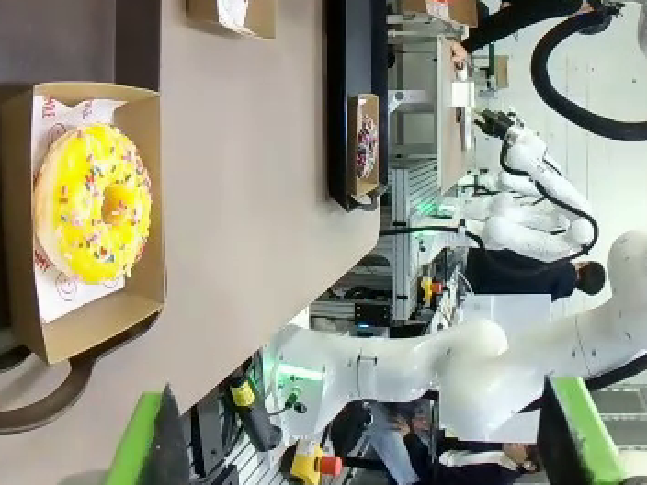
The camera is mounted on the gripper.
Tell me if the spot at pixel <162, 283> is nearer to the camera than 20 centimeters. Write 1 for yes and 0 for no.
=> 0
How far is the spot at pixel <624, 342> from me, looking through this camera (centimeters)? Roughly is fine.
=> 84
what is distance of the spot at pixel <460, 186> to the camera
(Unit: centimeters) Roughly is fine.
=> 329
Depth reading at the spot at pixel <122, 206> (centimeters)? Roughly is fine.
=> 39
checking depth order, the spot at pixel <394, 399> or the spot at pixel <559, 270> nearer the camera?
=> spot at pixel <394, 399>
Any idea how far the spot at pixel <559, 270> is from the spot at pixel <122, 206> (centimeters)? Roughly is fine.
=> 268
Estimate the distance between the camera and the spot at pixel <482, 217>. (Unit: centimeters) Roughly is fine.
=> 302
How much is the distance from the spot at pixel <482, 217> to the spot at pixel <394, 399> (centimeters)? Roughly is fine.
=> 204
